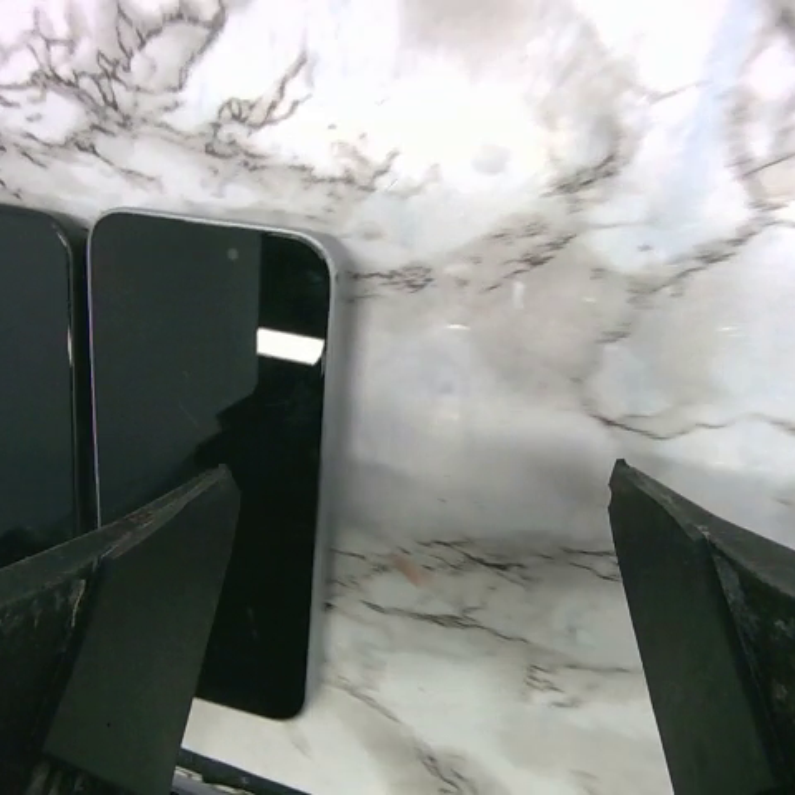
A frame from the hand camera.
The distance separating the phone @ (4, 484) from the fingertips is 13.9 cm.
